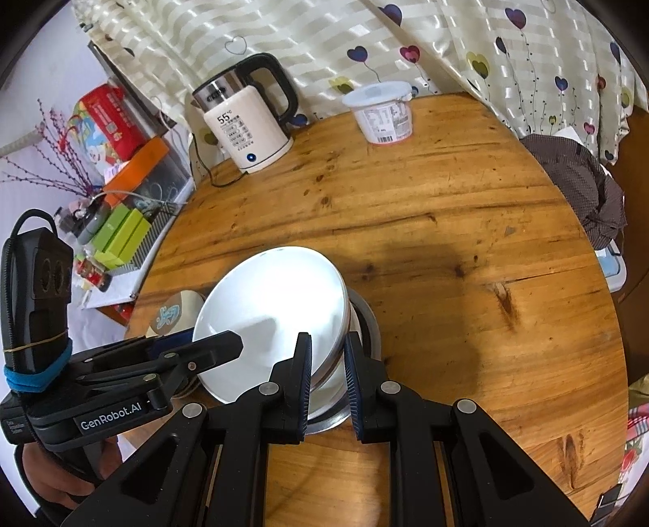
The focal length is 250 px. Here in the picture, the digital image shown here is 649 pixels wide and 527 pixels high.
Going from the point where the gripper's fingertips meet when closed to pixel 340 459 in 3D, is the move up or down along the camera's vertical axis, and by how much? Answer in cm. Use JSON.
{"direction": "down", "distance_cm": 11.0}

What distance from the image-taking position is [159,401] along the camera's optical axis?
0.260 ft

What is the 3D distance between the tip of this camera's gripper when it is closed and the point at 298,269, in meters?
0.07

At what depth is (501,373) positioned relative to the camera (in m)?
0.15

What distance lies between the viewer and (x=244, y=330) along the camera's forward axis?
0.18 metres

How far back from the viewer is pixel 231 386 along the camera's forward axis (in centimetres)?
14.2

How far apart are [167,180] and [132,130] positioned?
232 mm

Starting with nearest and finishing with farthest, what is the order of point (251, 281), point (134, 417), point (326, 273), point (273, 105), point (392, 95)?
point (134, 417), point (326, 273), point (251, 281), point (392, 95), point (273, 105)

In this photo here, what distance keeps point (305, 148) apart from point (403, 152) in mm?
226

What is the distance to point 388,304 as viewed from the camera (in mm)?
220

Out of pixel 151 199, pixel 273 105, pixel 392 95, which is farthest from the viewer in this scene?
pixel 151 199

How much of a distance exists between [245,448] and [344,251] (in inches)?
9.40

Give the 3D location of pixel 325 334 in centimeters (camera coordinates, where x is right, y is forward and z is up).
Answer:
(0.1, 15.7, -3.8)

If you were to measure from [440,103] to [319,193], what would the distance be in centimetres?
36.3

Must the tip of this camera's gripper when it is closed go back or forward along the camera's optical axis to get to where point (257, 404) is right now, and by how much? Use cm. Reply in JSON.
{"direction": "back", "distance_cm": 6.0}

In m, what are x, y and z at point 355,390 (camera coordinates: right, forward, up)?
(0.011, 0.081, -0.041)

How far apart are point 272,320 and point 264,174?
1.260 ft

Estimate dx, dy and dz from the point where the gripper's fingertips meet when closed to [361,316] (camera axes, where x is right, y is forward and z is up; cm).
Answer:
(2.6, 5.1, 0.6)

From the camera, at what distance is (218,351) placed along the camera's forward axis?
0.14m

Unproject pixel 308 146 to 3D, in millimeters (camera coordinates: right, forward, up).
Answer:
(-32, 473, 271)

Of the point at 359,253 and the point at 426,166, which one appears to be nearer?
the point at 359,253

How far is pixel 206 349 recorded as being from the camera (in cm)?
13.1

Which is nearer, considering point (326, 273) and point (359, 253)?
point (326, 273)

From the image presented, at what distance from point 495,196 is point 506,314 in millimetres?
148

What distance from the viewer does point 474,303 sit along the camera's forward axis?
7.30 inches

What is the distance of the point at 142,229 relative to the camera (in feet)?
1.86

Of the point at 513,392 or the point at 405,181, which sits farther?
the point at 405,181
